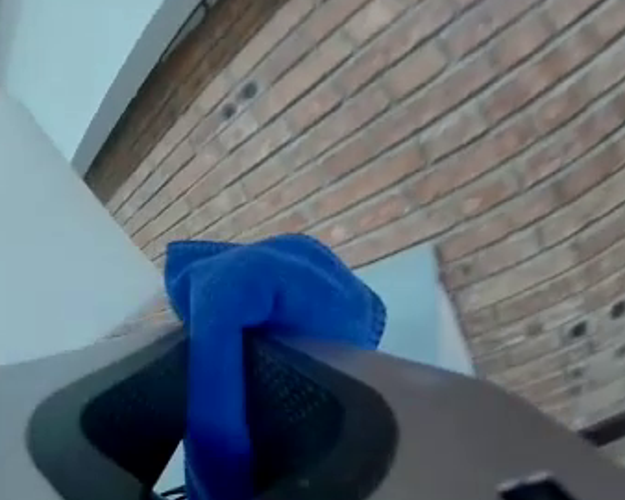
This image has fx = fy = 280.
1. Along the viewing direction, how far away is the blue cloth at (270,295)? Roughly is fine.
104 mm.
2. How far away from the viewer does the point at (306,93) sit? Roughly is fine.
511 mm.
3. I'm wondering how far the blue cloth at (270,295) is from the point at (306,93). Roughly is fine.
521 mm.
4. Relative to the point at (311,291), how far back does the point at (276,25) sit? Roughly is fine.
348 mm.
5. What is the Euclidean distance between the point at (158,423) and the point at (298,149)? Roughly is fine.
553 mm.
